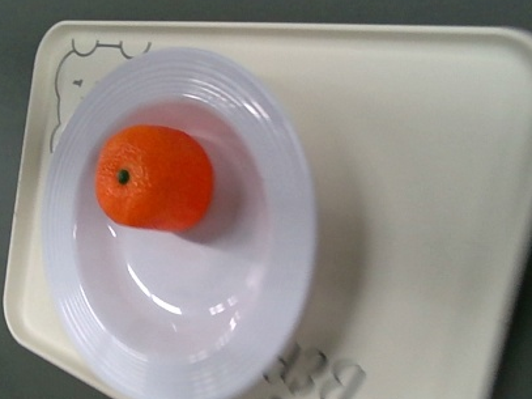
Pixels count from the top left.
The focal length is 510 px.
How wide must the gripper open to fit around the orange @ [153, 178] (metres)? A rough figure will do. about 0.07 metres
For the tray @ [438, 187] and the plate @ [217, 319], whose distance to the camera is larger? the plate
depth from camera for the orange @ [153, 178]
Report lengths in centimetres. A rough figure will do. about 28 centimetres
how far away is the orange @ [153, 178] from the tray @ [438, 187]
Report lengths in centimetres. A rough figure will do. about 15 centimetres
